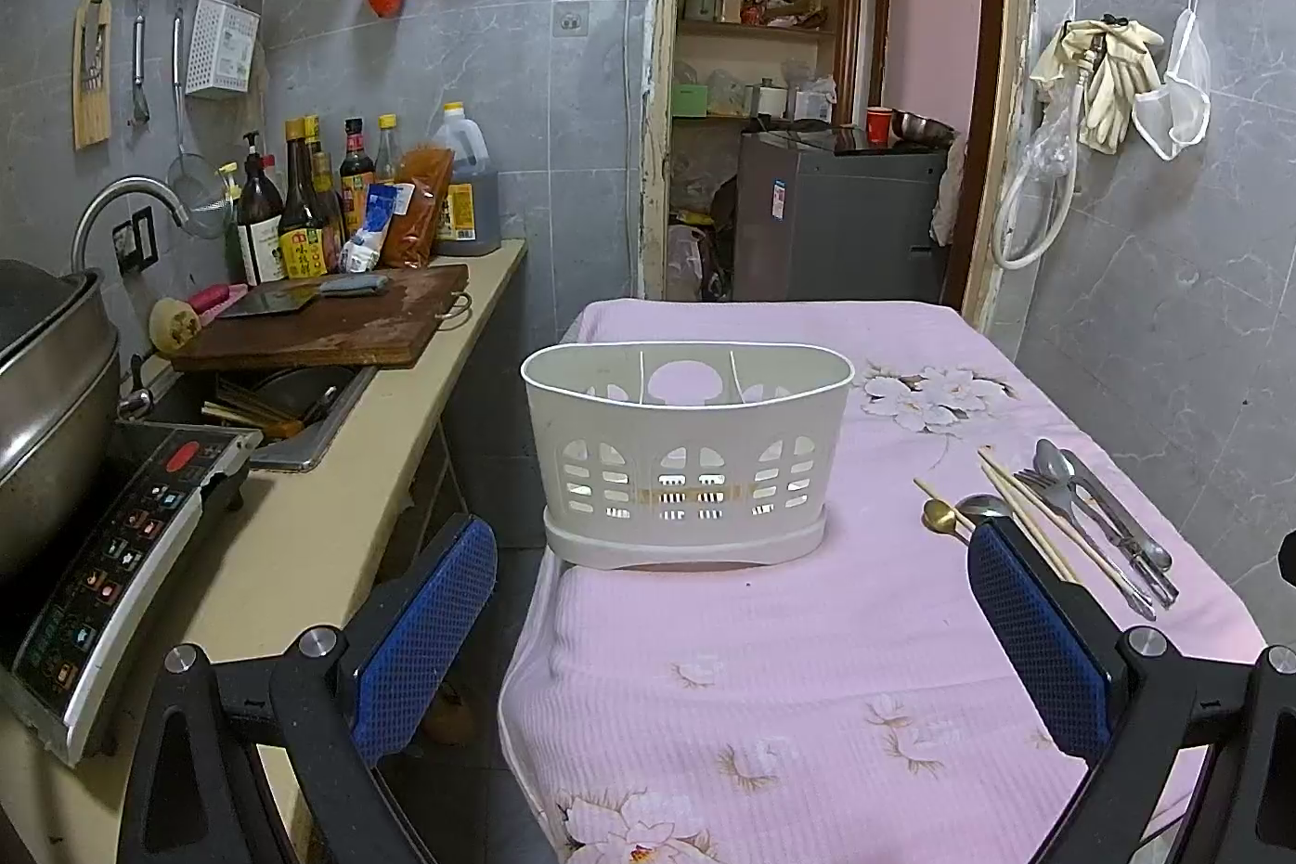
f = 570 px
In this photo, of the white slotted utensil caddy @ (719, 474) and the cutting board @ (388, 328), the one closer to the camera is the white slotted utensil caddy.
For the white slotted utensil caddy @ (719, 474), the width is 6.8 inches.
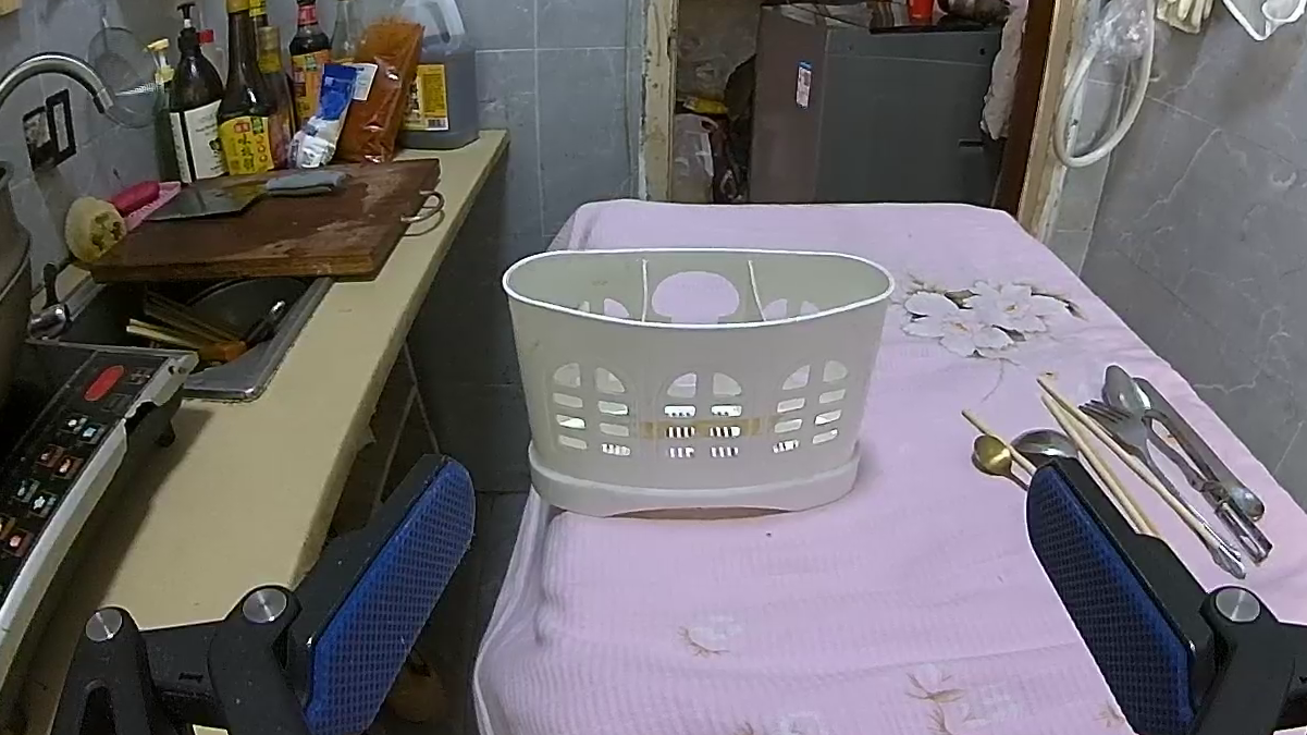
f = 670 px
In this photo, of the cutting board @ (347, 232) and the white slotted utensil caddy @ (740, 408), the one closer to the camera is the white slotted utensil caddy.
